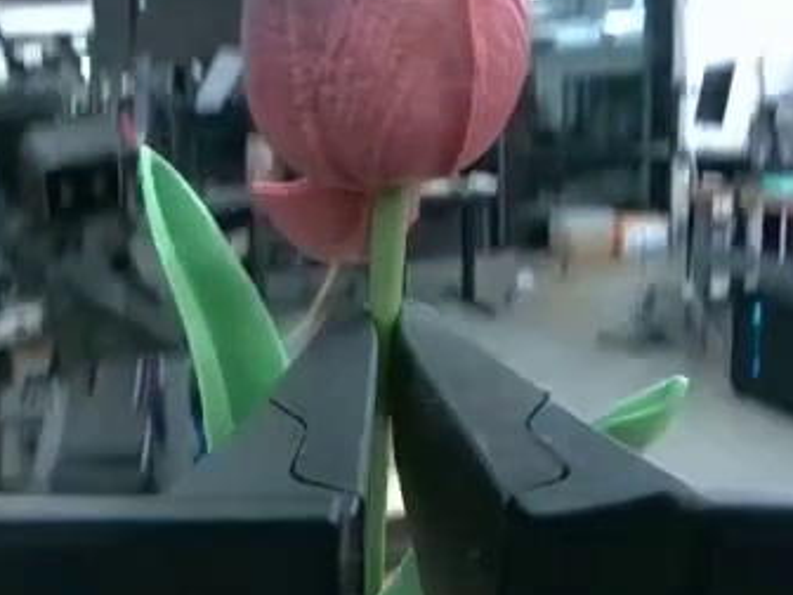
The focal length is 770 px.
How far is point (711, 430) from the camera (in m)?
2.940
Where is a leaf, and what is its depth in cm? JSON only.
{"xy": [213, 303], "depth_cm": 12.6}
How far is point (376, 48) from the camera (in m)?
0.094
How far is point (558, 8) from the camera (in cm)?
530.1
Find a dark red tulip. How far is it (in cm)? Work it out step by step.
Position in the image: (383, 5)
Opposite edges: (241, 27), (527, 27)
Apparent size = 527 - 241 = 286 px
Real size ≈ 3.7 cm
Distance = focal length · real size / apparent size = 770 · 3.7 / 286 = 10.0 cm
